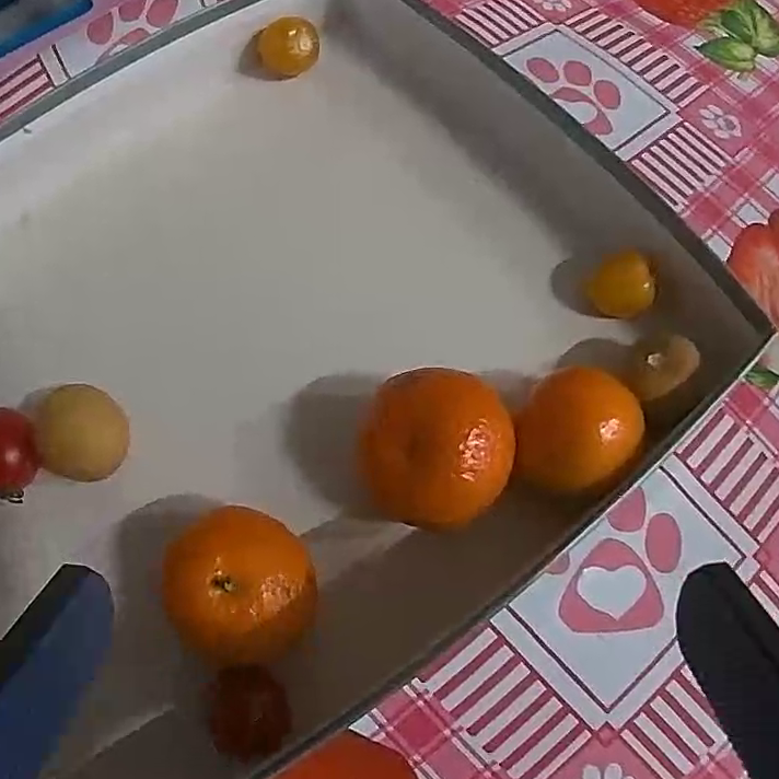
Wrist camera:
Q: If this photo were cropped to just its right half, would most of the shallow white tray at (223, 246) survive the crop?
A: no
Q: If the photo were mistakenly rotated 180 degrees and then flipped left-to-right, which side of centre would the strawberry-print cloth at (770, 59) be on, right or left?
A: right
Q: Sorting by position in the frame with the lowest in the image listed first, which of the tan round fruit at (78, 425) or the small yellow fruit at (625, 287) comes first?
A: the tan round fruit
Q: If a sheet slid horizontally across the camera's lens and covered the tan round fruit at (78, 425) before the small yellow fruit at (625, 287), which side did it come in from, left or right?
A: left
